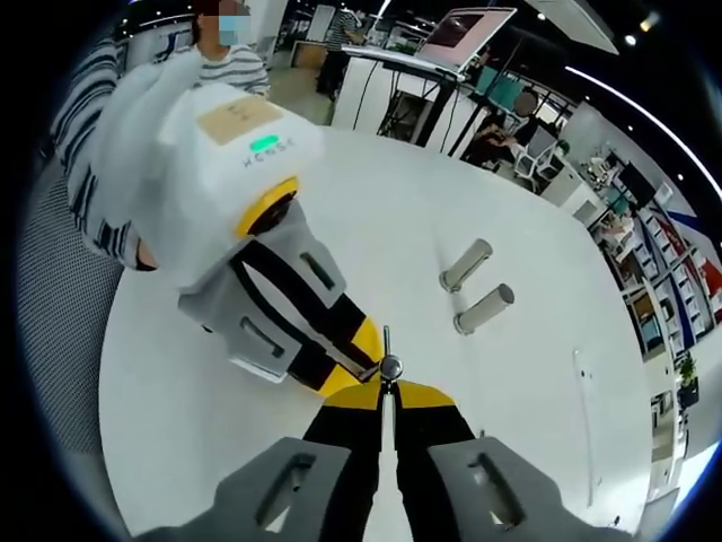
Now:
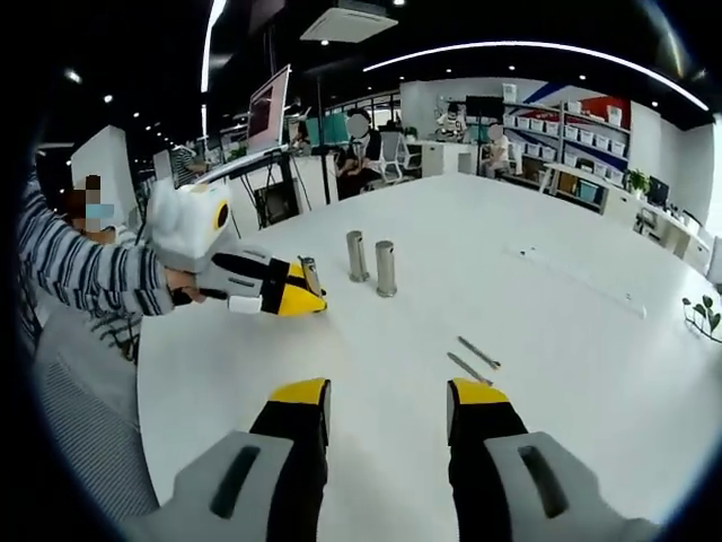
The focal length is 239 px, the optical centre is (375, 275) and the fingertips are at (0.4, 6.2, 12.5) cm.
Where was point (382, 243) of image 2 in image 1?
[505, 289]
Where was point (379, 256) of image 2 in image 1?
[492, 296]
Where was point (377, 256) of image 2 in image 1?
[490, 294]
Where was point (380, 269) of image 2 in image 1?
[480, 306]
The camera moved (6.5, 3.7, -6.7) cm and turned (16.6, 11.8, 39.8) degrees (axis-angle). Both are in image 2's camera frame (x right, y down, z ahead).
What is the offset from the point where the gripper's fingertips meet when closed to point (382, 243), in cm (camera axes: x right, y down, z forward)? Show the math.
In image 1: (505, 289)
Lens distortion: too large to triangulate
Estimated depth ≈ 26.5 cm
Right of the camera = (x − centre x) × depth ÷ focal length = (382 − 375) × 26.5 ÷ 239 = 0.8 cm
Down from the camera = (y − centre y) × depth ÷ focal length = (243 − 275) × 26.5 ÷ 239 = -3.5 cm
From the fingertips = (right, down, depth) − fingertips = (0.8, -3.5, 26.5) − (0.4, 6.2, 12.5) = (0.4, -9.7, 14.0) cm
Between the fingers? no
